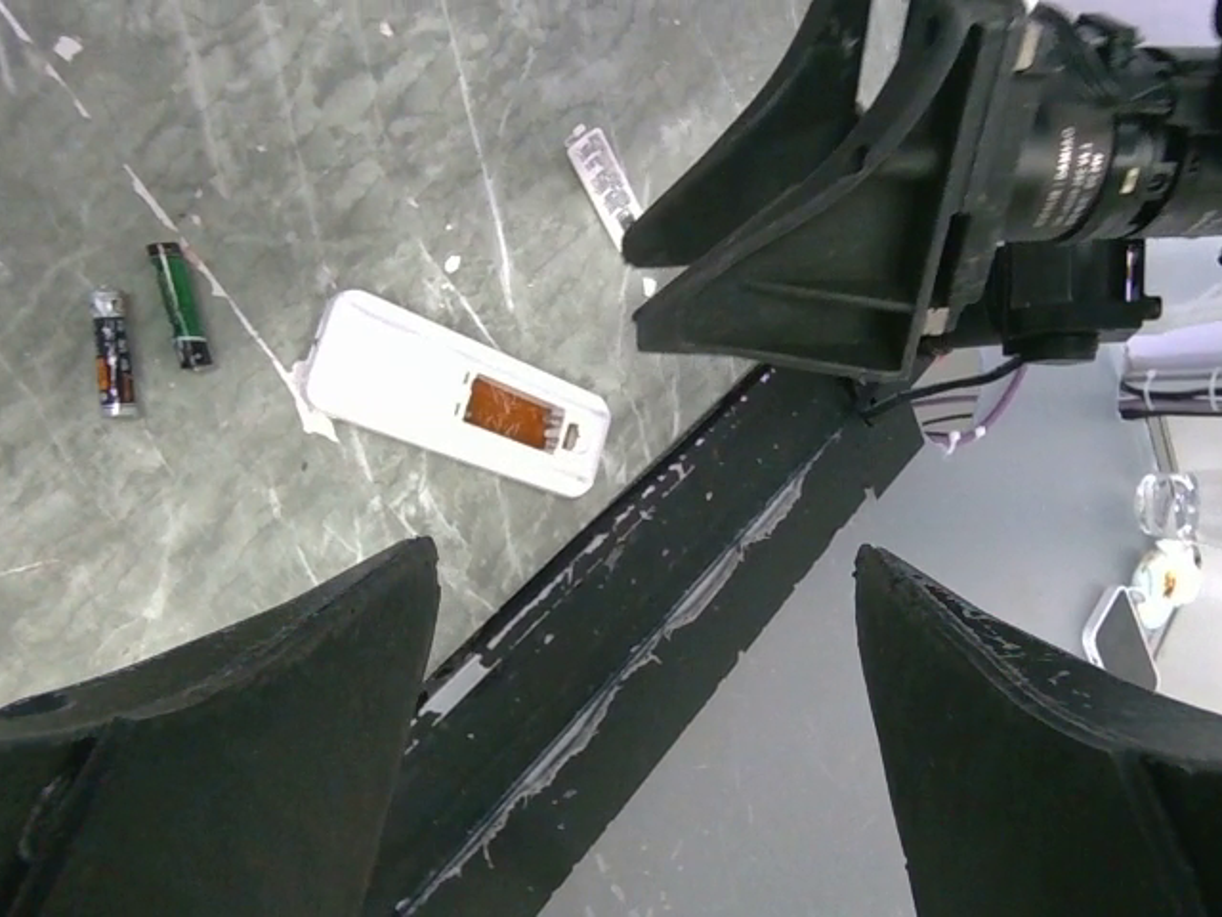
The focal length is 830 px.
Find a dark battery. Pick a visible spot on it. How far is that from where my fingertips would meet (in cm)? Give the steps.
Where the fingertips would meet: at (643, 560), depth ≈ 14.9 cm
Dark battery: at (165, 253), depth ≈ 27.3 cm
Ahead = object depth - fingertip depth = 27.3 - 14.9 = 12.4 cm
Right of the fingertips ≈ -16.6 cm
Down from the fingertips ≈ -8.8 cm
Total distance = sqrt(ahead^2 + right^2 + down^2) = sqrt(12.4^2 + (-16.6)^2 + (-8.8)^2) = 22.5 cm
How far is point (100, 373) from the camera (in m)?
0.265
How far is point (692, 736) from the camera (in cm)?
43.8
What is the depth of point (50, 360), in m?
0.262
